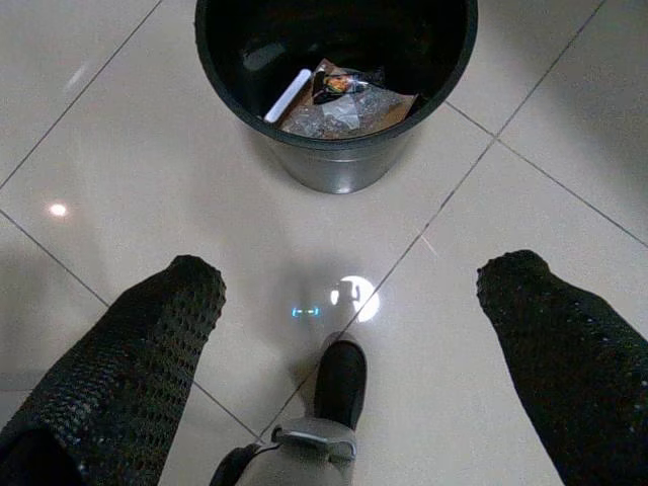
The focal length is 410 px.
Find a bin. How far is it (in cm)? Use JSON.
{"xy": [255, 43], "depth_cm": 48.2}
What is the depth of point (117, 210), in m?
0.622
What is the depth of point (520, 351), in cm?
8.5
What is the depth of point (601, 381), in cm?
6.3
